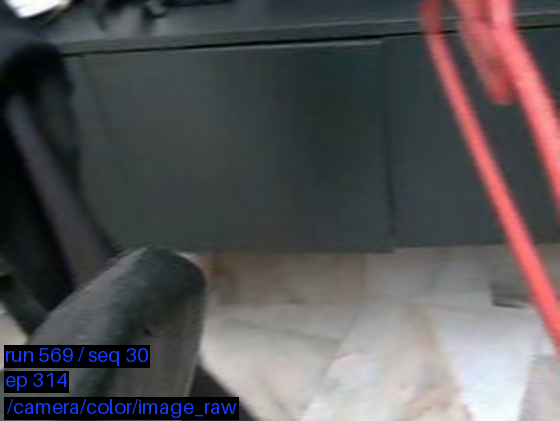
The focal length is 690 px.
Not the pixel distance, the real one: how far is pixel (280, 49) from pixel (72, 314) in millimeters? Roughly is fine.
~783 millimetres
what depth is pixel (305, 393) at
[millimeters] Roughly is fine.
1048 millimetres.
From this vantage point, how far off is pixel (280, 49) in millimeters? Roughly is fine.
It's about 832 millimetres away.
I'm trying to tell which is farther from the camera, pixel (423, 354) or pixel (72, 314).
pixel (423, 354)
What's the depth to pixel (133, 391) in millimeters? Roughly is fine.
Maybe 74 millimetres.
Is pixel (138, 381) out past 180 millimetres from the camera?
No.
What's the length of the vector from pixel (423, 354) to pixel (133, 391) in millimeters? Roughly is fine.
About 1048 millimetres, straight-line.
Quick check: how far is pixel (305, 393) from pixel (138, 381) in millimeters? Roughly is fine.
Straight line: 1011 millimetres.
